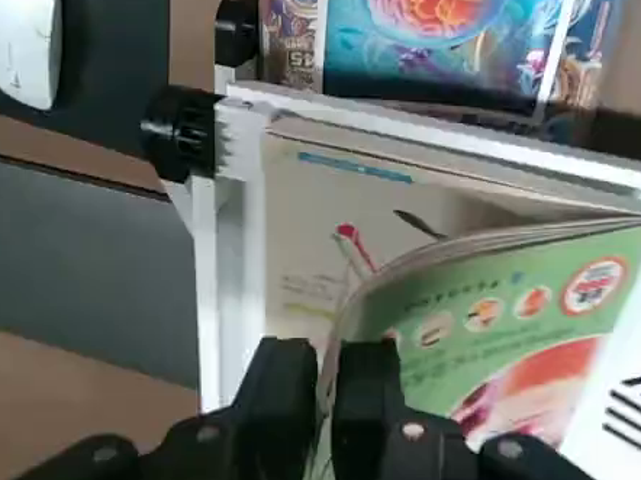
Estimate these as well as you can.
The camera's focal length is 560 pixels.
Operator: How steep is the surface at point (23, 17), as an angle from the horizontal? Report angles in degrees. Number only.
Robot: 7
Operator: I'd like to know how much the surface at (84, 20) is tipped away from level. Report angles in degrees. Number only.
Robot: 1
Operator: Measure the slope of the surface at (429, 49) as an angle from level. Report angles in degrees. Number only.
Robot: 16
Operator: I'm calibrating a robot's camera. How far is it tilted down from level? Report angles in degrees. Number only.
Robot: 53
